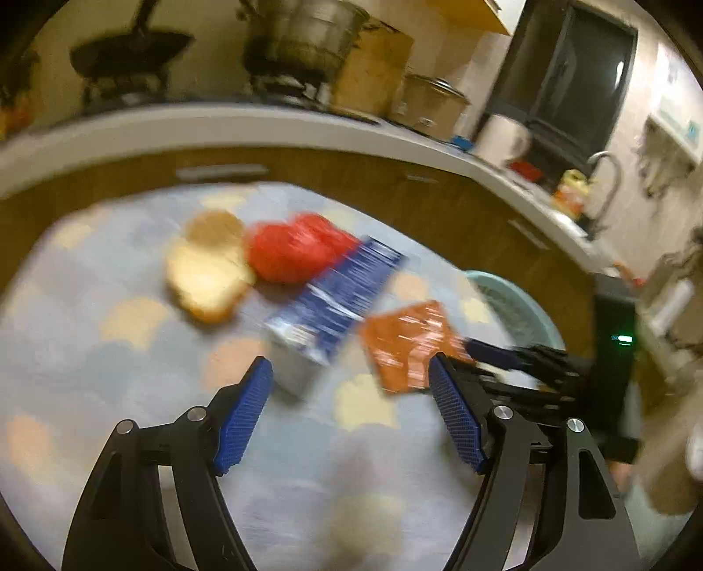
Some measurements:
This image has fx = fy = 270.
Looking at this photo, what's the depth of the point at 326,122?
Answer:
391 millimeters.
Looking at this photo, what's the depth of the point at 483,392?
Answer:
86 millimeters.
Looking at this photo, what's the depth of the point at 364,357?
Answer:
210 millimeters.
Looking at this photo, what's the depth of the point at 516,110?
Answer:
998 millimeters.
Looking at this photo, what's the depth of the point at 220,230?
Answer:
202 millimeters.
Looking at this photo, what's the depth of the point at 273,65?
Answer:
441 millimeters.
